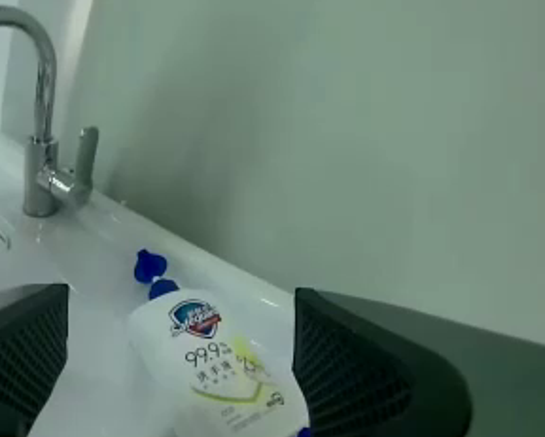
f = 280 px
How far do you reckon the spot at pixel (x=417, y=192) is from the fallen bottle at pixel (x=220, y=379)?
303 mm
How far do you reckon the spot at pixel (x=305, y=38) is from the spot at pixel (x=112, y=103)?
364 mm
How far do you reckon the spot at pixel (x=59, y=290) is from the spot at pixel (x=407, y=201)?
375 mm
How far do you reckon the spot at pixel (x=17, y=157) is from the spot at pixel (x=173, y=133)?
265 mm
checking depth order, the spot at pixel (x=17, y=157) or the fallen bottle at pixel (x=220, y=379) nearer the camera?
the fallen bottle at pixel (x=220, y=379)
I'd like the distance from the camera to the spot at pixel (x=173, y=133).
426 mm
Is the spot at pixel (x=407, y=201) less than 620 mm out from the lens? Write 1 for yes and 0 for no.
1
